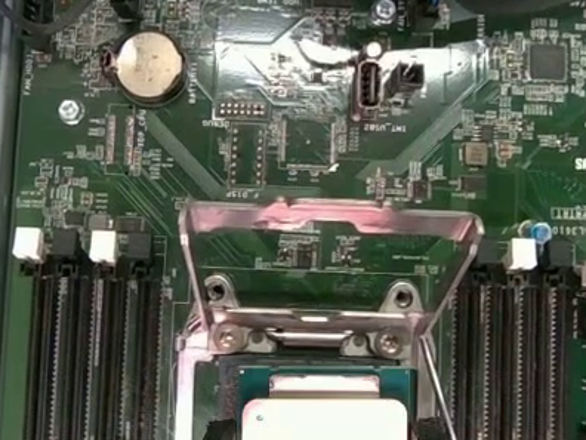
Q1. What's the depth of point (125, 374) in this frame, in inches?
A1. 6.8 in

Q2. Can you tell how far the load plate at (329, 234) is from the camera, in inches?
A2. 7.0 in

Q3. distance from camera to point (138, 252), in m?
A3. 0.161 m

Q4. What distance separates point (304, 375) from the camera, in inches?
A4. 6.2 in

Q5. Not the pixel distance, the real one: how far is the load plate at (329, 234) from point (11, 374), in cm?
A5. 10.3 cm

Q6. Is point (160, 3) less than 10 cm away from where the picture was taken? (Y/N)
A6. N

